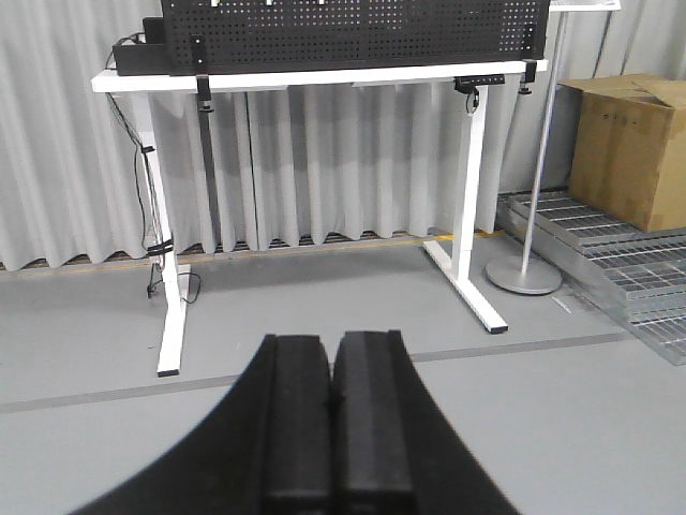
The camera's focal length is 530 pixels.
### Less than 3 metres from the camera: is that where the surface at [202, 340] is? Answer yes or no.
yes

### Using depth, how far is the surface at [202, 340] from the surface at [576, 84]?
approximately 1.85 metres

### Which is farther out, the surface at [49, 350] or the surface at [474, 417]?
the surface at [49, 350]

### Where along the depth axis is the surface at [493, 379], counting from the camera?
approximately 1.53 metres

